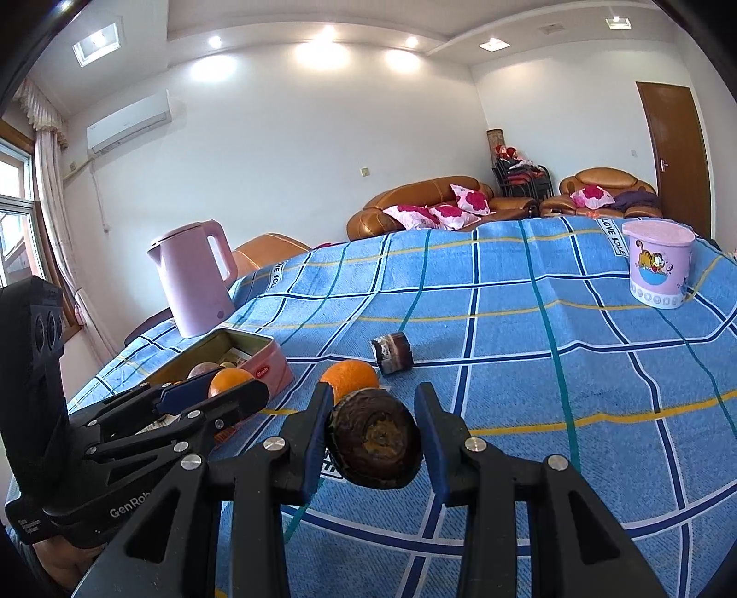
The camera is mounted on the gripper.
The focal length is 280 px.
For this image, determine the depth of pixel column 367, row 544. I'd estimate 0.11 metres.
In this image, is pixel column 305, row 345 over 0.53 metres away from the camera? no
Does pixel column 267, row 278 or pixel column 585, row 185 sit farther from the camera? Pixel column 585, row 185 is further.
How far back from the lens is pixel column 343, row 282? Depth: 0.47 metres.
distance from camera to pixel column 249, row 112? Pixel column 249, row 112 sits about 1.88 metres away.
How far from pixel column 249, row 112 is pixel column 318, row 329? Looks like 2.62 metres.
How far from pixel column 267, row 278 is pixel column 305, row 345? They're about 0.29 metres apart.
